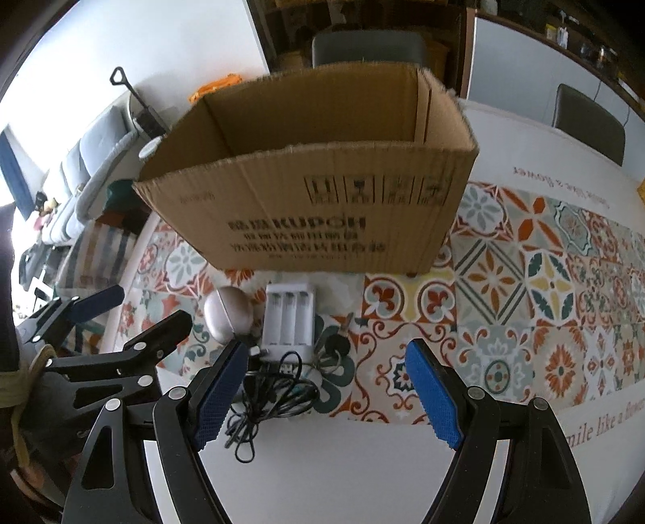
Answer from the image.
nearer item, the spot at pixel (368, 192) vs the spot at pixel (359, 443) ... the spot at pixel (368, 192)
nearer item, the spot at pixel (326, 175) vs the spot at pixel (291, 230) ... the spot at pixel (326, 175)
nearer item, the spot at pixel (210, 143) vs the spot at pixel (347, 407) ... the spot at pixel (347, 407)
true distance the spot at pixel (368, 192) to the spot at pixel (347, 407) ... 16.8 centimetres
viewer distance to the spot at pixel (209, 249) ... 21.8 centimetres
